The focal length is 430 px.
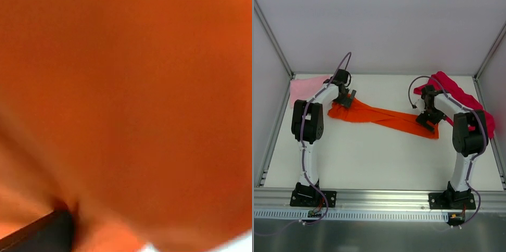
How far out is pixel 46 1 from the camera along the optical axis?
0.369ft

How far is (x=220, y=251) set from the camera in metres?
0.24

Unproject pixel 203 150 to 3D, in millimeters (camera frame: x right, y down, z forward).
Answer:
(25, 8, 133)

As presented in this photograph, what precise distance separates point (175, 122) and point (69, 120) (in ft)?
0.10

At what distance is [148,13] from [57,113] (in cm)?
3.8

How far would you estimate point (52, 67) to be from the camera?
0.12 meters

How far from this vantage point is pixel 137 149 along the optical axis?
13.4cm

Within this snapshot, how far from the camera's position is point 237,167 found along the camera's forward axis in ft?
0.44

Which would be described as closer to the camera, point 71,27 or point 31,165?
point 71,27

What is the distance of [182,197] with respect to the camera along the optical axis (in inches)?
5.37

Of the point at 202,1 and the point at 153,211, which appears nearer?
the point at 202,1

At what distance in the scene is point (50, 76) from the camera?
0.402 feet

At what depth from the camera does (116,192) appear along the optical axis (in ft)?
0.45

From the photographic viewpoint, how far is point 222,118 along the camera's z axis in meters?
0.13

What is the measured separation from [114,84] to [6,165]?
4.3 centimetres

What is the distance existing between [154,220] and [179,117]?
0.04 metres

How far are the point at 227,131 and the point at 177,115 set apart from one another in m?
0.02

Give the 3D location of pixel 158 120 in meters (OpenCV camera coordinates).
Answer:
(0.010, -0.002, 0.131)

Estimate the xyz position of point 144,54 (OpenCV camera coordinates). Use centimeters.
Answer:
(0.6, -2.0, 12.1)

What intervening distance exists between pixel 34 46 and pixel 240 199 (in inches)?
3.11

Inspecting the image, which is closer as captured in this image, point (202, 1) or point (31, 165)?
point (202, 1)
